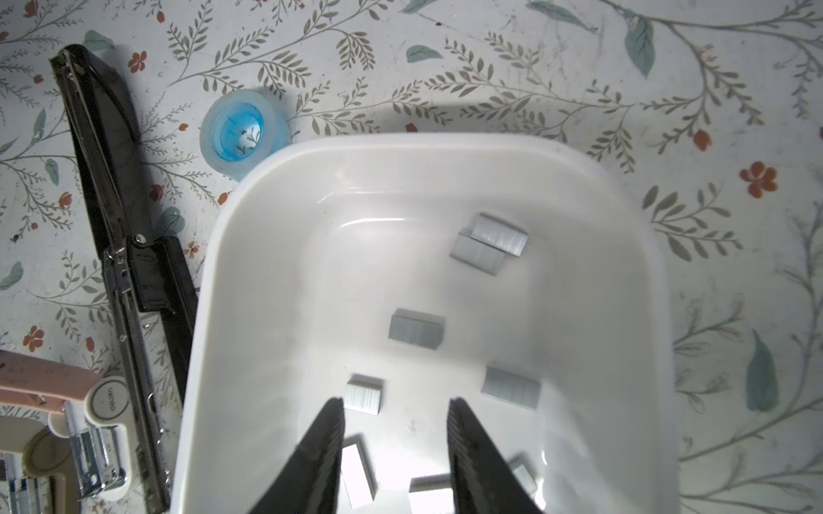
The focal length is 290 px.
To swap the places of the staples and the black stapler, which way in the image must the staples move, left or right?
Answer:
left
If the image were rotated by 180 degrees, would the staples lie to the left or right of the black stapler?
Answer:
left
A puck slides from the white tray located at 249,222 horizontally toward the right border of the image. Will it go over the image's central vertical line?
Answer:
yes
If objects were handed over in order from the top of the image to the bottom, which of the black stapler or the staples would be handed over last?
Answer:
the staples
